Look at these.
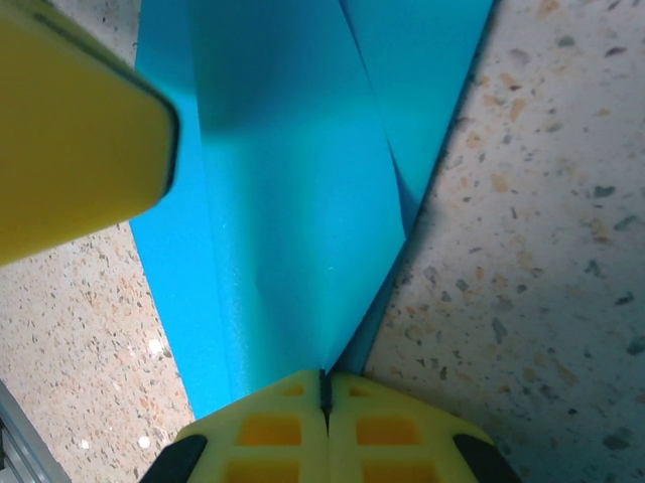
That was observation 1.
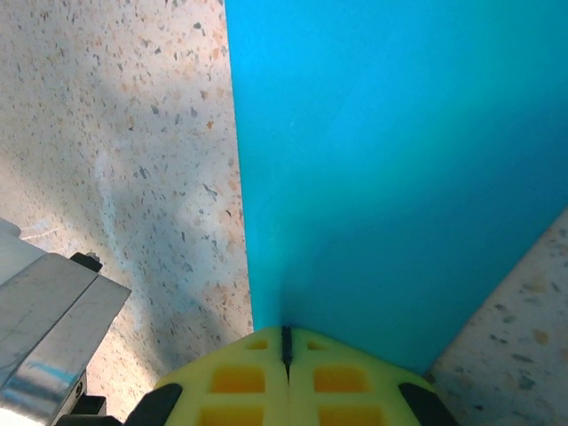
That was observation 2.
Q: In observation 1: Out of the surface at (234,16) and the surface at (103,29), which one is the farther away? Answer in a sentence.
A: The surface at (103,29) is further away.
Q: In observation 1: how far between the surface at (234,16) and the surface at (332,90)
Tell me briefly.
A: approx 3.0 centimeters
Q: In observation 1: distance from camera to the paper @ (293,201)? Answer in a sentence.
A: I'd estimate 8.6 centimeters.
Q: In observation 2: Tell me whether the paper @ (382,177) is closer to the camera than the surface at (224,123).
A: yes
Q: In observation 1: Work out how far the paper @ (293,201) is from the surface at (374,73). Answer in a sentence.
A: My estimate is 3.1 centimeters.
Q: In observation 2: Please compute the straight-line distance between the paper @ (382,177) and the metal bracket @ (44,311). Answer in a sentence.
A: The distance is about 7.2 centimeters.
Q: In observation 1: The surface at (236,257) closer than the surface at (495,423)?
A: no
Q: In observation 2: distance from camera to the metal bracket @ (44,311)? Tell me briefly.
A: Roughly 7.0 centimeters from the viewpoint.
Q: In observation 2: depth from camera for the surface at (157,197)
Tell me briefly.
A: 12.5 centimeters from the camera.
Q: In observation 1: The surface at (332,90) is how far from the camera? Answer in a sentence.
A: I'd say 7.5 centimeters.
